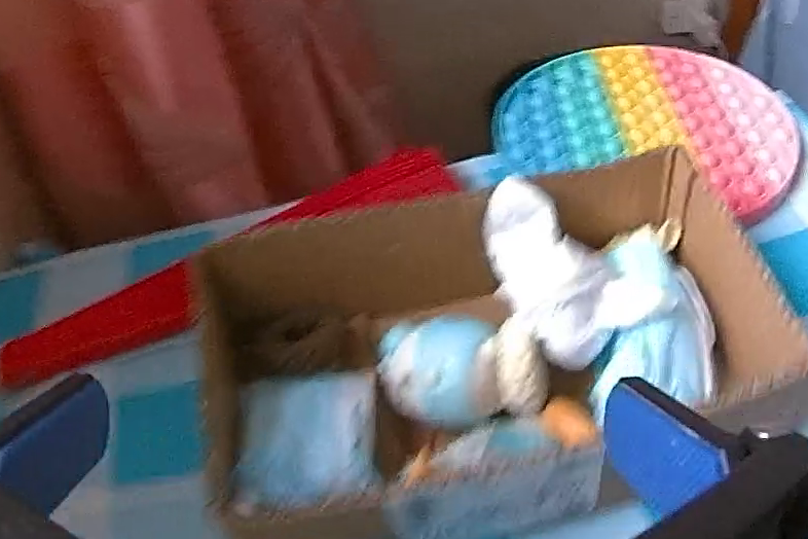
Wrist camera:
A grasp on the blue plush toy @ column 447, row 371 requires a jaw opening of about 0.045 metres.
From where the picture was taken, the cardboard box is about 0.349 metres away.
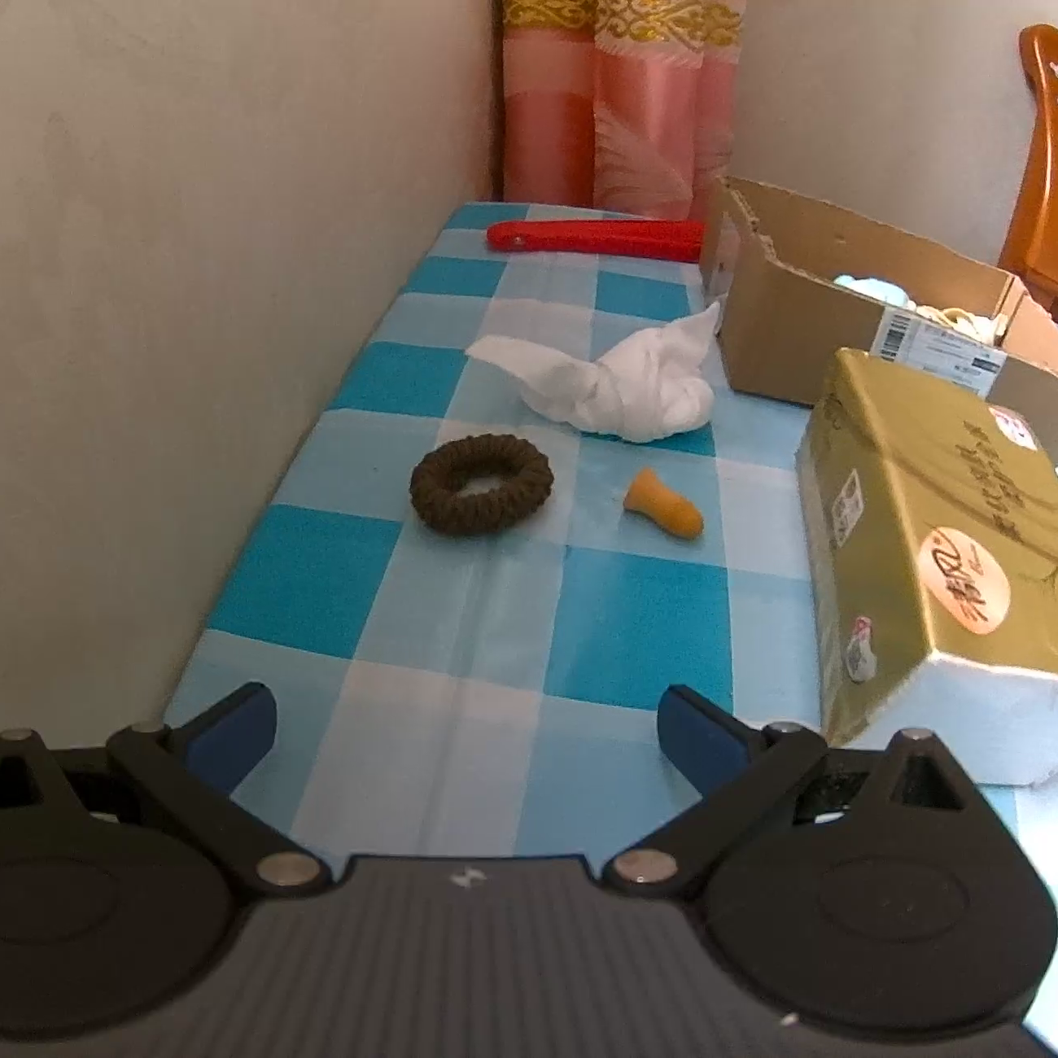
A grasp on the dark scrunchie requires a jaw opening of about 0.047 metres.
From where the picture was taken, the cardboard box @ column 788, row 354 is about 0.227 metres away.
